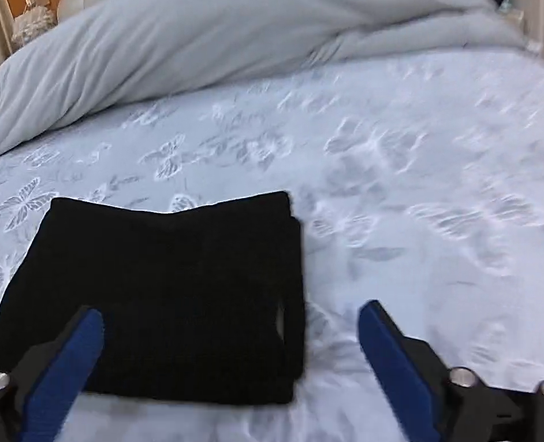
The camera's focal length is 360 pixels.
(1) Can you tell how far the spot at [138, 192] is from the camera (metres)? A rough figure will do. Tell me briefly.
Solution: Close to 0.48 m.
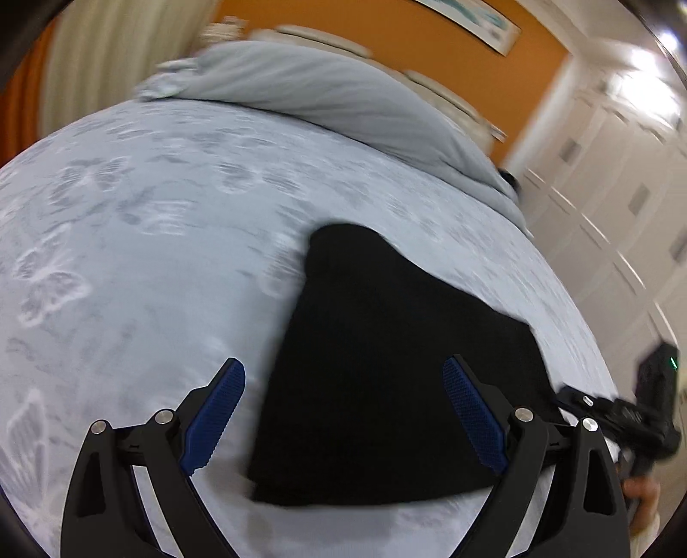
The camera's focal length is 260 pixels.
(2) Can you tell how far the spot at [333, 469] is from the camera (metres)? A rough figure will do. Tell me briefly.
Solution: Close to 0.14 m.
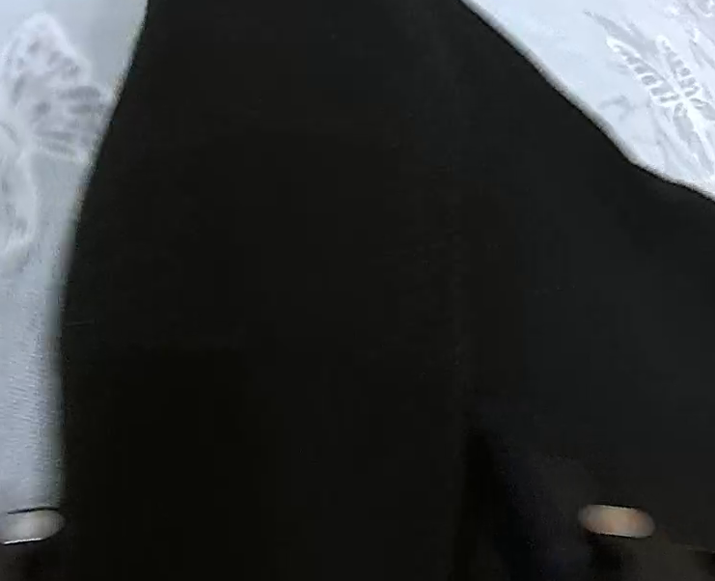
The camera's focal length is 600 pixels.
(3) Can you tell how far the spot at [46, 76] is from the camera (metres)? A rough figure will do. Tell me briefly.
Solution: Close to 0.14 m.
